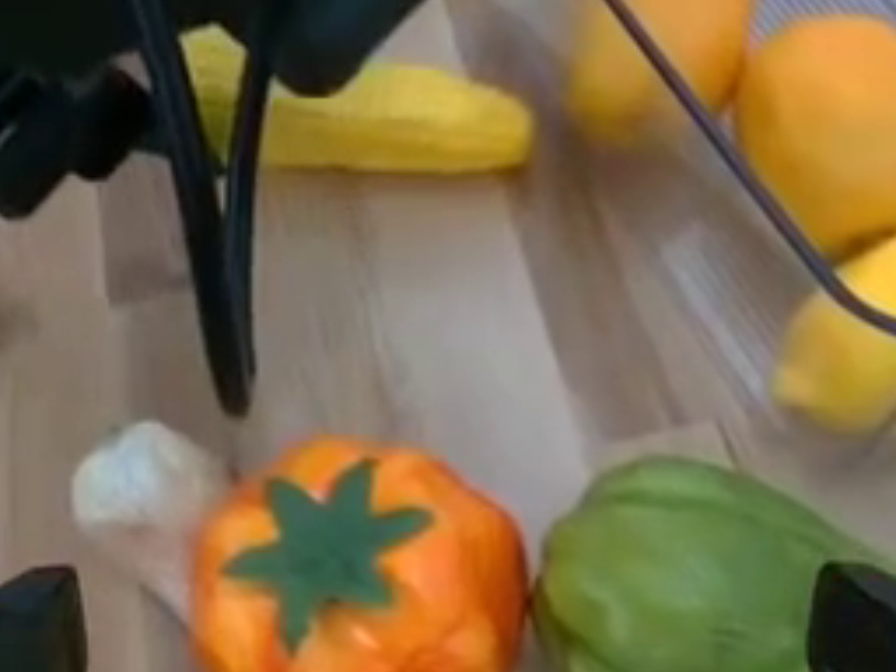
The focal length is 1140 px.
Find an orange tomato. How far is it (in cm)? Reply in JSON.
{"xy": [358, 617], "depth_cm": 24.6}
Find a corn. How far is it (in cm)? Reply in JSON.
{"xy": [383, 127], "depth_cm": 35.2}
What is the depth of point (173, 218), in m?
0.38
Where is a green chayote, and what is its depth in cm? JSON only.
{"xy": [715, 603], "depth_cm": 24.3}
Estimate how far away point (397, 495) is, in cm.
26.2
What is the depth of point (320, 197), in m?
0.38
